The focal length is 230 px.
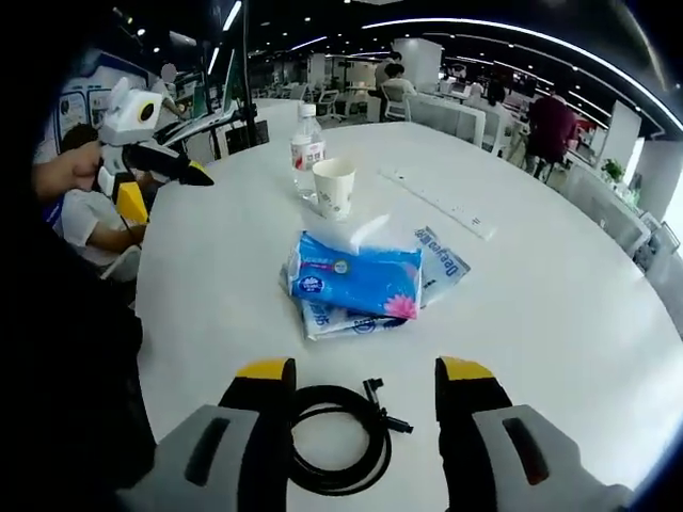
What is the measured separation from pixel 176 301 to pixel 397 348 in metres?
0.320

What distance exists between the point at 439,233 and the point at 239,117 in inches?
34.53

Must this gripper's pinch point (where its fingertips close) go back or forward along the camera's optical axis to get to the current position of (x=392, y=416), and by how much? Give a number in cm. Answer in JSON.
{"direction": "forward", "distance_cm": 5.5}

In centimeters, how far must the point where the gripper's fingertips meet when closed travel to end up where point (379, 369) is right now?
10.8

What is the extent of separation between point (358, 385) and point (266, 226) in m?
0.299

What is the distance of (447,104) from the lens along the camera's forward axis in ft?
2.689

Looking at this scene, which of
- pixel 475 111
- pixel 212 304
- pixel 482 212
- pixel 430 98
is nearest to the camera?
pixel 212 304

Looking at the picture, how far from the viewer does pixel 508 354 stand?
222mm

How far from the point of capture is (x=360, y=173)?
522 millimetres

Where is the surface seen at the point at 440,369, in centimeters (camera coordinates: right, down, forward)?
(3.8, 5.1, 9.2)

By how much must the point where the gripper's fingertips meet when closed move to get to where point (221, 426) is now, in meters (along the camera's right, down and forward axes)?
(-0.057, 0.000, -0.078)

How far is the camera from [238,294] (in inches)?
10.78

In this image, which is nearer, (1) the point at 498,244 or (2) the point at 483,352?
(2) the point at 483,352

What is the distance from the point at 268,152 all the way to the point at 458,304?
2.354ft

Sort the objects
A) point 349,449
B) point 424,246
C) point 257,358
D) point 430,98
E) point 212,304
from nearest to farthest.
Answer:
point 349,449, point 257,358, point 212,304, point 424,246, point 430,98

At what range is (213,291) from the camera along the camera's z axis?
273 mm

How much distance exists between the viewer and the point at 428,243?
0.323 meters

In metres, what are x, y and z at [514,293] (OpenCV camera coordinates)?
(0.239, 0.051, 0.287)

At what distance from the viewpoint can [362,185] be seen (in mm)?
479

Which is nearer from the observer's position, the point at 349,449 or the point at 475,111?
the point at 349,449

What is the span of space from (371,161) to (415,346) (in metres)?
0.505

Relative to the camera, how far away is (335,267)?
0.790 ft

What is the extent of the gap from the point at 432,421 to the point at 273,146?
862 mm

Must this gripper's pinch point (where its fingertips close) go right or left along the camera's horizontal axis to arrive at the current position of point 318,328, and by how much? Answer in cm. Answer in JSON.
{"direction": "left", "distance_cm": 5.3}

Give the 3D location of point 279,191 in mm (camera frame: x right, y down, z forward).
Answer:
(-175, -151, 457)

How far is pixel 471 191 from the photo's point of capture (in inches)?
19.53

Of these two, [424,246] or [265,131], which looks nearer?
[424,246]
